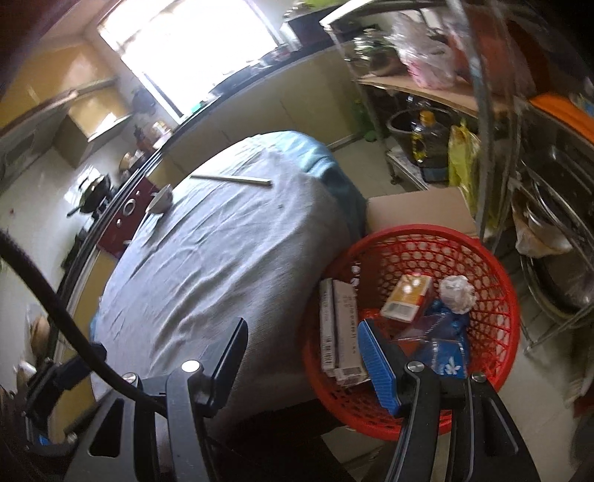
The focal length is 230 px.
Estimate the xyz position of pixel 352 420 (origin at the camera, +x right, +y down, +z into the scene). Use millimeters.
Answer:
(48, 146, 168)

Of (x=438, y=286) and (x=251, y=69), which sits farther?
(x=251, y=69)

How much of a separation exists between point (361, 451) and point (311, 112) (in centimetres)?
172.3

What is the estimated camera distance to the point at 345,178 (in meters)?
0.325

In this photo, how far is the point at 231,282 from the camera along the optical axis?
0.270 metres

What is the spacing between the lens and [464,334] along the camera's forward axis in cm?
22.5

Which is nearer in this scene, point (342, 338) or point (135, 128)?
point (342, 338)

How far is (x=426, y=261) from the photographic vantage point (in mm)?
276

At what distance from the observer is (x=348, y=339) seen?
0.784ft

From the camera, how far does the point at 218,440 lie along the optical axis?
0.627 ft

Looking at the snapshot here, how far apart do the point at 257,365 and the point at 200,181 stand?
605 millimetres

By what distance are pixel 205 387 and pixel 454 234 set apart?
0.274 meters

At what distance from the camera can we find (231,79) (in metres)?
1.109

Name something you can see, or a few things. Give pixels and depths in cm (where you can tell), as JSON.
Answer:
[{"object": "orange box", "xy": [406, 296], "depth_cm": 26.5}, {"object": "cardboard box", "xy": [419, 207], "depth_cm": 41.2}, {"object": "red mesh basket", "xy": [426, 241]}, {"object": "crumpled paper ball", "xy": [457, 292], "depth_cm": 21.5}]

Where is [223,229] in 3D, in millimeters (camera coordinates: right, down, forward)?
(-128, -53, 364)

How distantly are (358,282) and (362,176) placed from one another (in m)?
1.109

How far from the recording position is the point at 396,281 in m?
0.317

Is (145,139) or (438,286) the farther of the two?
(145,139)
